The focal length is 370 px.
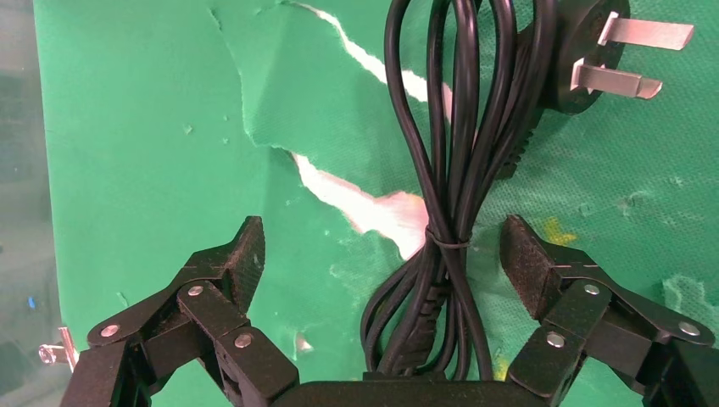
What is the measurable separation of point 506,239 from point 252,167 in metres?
0.151

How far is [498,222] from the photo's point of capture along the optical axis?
0.171m

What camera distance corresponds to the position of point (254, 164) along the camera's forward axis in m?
0.225

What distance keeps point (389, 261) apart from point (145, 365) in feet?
0.419

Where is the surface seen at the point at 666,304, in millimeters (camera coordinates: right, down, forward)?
(123, 39, 148)

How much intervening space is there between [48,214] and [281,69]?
0.324 meters

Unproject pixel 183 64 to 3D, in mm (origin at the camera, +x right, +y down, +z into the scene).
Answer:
(-111, -91, 231)

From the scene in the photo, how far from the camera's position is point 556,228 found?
6.30 inches

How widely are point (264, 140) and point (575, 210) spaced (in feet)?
0.532

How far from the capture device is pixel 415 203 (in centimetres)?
18.6

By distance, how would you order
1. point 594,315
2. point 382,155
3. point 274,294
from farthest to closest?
point 274,294 > point 382,155 > point 594,315

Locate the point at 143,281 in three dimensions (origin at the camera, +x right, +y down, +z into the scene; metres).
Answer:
(-0.186, 0.064, 0.315)

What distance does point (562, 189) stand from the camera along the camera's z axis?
15.5 centimetres

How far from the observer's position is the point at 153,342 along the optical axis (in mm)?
96

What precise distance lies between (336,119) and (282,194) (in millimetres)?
59

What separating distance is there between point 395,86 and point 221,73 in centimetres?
12.5

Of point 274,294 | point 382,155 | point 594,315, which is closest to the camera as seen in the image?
point 594,315

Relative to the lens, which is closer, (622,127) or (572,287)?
(572,287)

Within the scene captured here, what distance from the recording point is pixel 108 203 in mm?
307

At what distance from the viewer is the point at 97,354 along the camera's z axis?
8.5cm

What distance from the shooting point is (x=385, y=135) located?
0.594 ft

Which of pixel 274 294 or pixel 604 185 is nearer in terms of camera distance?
pixel 604 185

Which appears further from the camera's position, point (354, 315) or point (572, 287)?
point (354, 315)
